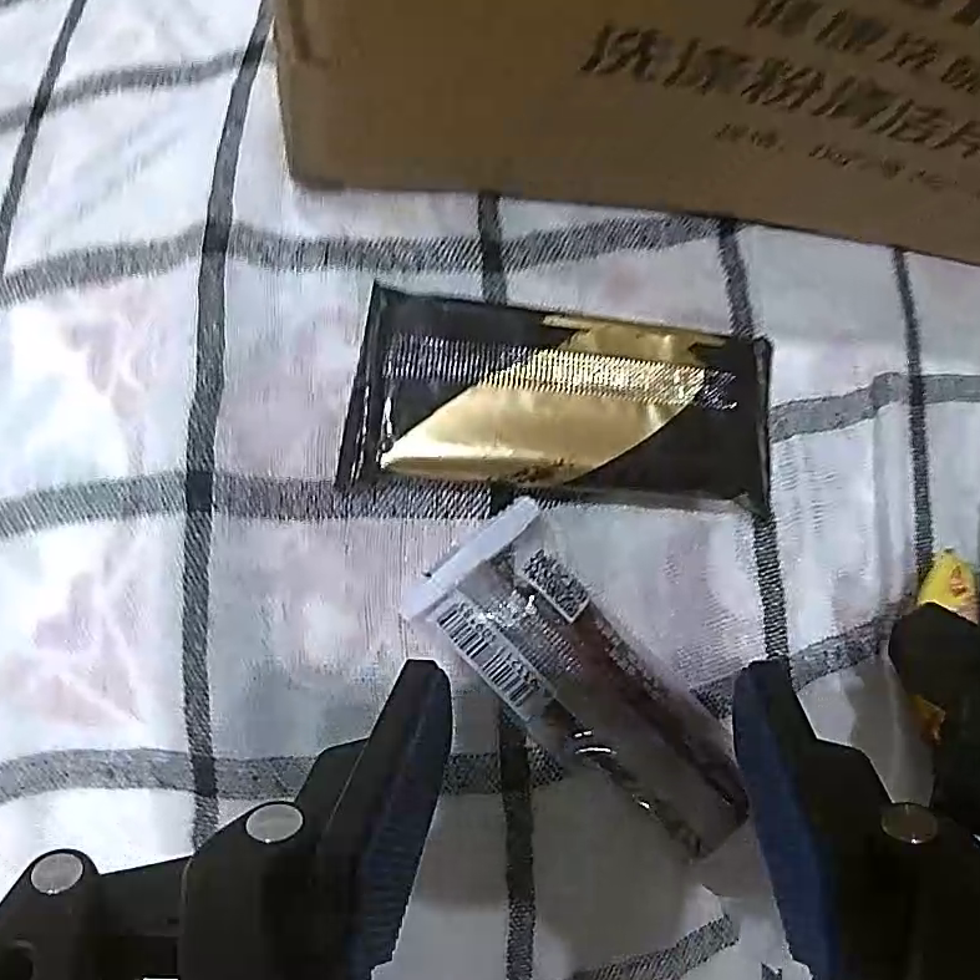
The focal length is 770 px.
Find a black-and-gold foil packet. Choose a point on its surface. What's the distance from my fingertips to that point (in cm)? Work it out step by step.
Where the fingertips would meet: at (591, 685), depth ~ 13.1 cm
Black-and-gold foil packet: at (461, 389), depth ~ 14.2 cm
Ahead = object depth - fingertip depth = 14.2 - 13.1 = 1.1 cm
Right of the fingertips ~ -2.5 cm
Down from the fingertips ~ -5.3 cm
Distance = sqrt(ahead**2 + right**2 + down**2) = sqrt(1.1**2 + (-2.5)**2 + (-5.3)**2) = 6.0 cm
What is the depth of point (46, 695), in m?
0.117
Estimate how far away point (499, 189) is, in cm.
15.6
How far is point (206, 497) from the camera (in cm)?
13.3
